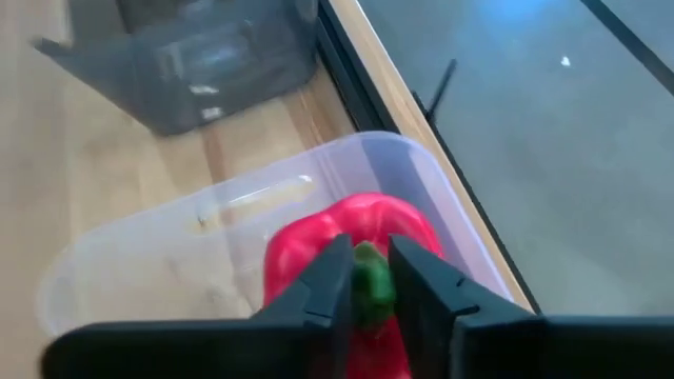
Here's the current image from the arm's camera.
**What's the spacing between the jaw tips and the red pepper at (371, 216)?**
About 0.4 inches straight-line.

